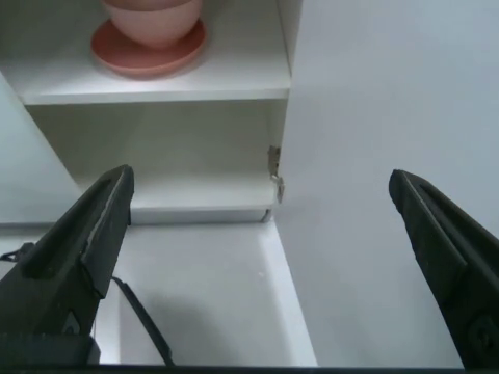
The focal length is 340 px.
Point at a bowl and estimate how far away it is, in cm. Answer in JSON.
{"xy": [151, 17], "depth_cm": 46.0}
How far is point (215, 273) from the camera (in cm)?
75.1
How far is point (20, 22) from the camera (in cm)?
56.4
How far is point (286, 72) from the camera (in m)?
0.51
